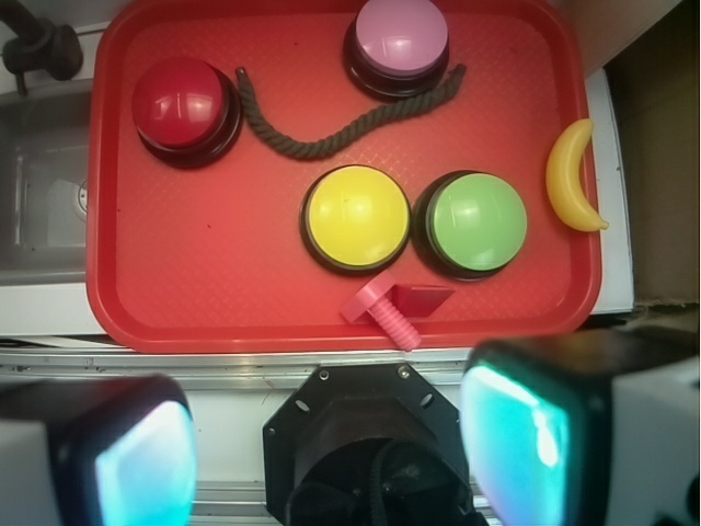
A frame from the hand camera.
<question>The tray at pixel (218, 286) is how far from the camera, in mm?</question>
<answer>290 mm, roughly.</answer>
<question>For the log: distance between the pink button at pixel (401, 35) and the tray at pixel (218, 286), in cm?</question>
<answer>24.1 cm or so.</answer>
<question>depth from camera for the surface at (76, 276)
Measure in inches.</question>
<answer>It's roughly 11.4 in from the lens.</answer>
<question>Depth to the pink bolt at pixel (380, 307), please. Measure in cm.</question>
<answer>It's about 26.1 cm away.</answer>
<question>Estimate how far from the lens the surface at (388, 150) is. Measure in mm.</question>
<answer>It's roughly 298 mm from the lens.</answer>
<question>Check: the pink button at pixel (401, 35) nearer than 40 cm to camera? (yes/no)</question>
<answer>yes</answer>
